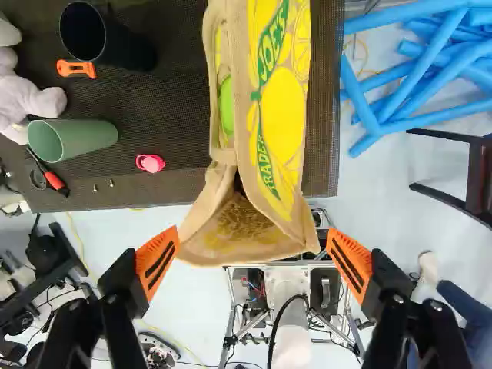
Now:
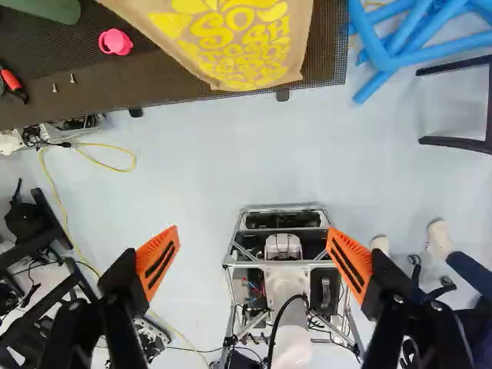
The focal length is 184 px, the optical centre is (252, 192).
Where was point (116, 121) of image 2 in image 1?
hidden
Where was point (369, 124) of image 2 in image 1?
[363, 172]
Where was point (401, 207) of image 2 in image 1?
[394, 242]
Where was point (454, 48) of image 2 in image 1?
[440, 118]
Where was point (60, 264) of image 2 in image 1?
[76, 289]
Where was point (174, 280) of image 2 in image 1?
[183, 304]
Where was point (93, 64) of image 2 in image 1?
[130, 173]
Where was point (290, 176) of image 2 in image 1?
hidden
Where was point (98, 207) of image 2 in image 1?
[113, 240]
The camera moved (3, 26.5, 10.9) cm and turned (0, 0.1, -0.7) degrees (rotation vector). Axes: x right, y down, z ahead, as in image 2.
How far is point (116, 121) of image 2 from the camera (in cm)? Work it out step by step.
In image 1: hidden, so can't triangulate
Depth by eye ~ 115.6 cm
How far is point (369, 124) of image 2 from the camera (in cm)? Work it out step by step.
In image 1: (363, 172)
Lens distortion: small
With the camera's turn undone = (363, 172) rotated by (0, -0.1, 0.7) degrees = (363, 173)
Parallax in y = 173 - 124 = 49 px
Pixels from centre = 173 - 192 = -19 px
Depth = (focal length * move down - pixels from centre * move ahead) / parallax = (184 * 26.5 - (-19) * 10.9) / 49 = (4876 - (-207.1)) / 49 = 5083.1 / 49 = 103.7 cm
